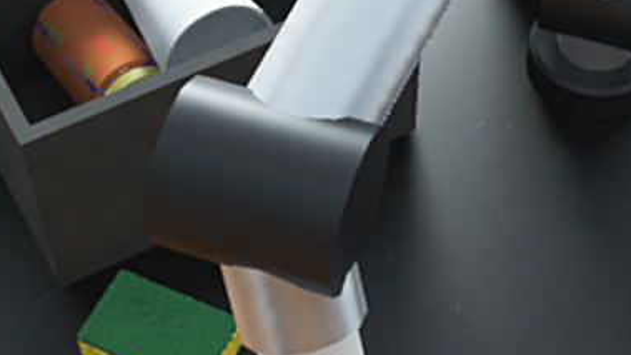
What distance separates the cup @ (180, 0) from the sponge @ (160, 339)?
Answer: 23.2 centimeters
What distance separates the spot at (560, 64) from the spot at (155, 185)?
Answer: 59.3 centimeters
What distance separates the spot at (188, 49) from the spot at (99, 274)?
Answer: 17.8 centimeters
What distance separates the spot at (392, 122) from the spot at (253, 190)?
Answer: 53.2 centimeters
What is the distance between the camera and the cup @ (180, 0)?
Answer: 102.6 centimeters
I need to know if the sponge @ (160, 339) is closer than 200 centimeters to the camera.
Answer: yes
